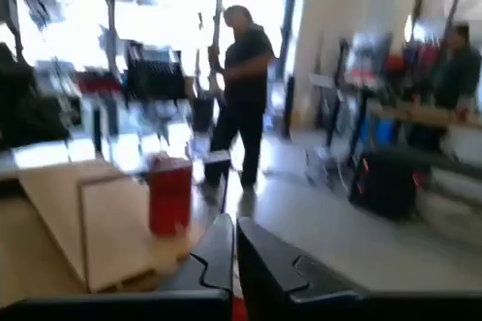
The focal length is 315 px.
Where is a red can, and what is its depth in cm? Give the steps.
Position in the image: (169, 194)
Edge pixels: (169, 156), (169, 236)
Apparent span = 236 − 156 = 80 px
Real span ≈ 11.8 cm
Distance = focal length × real span ÷ apparent span = 315 × 11.8 ÷ 80 = 46.5 cm
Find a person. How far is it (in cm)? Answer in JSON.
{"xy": [239, 88], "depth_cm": 228.5}
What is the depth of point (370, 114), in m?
3.023
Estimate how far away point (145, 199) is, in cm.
58.0
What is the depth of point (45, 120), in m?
0.423
